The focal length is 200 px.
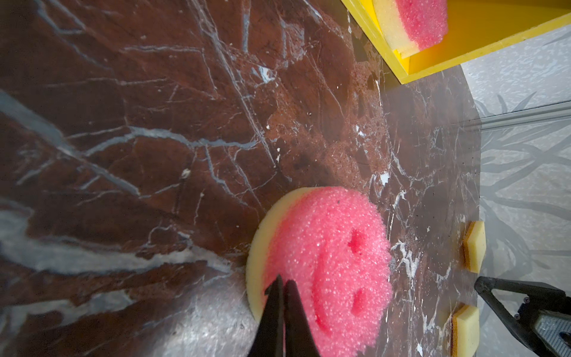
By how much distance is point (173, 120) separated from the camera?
99 mm

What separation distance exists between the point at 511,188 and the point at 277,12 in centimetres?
83.0

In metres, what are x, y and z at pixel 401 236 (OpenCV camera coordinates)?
(0.148, 0.070, 0.254)

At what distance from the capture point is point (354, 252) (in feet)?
0.399

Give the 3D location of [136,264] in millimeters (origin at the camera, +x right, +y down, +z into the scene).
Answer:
(-65, 36, 89)

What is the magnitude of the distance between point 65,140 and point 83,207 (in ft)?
0.081

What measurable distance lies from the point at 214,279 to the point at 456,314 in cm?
50.3

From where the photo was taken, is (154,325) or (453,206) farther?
(453,206)

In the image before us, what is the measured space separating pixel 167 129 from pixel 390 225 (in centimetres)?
24.1

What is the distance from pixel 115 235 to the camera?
3.33 inches

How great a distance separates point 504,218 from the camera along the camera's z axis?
58.7 cm

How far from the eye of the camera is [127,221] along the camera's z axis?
0.087 m

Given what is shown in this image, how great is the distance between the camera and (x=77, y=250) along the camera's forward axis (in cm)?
7.7

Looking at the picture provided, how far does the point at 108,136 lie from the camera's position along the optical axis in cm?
8.4

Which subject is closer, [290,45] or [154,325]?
[154,325]

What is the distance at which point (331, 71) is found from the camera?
0.177 meters
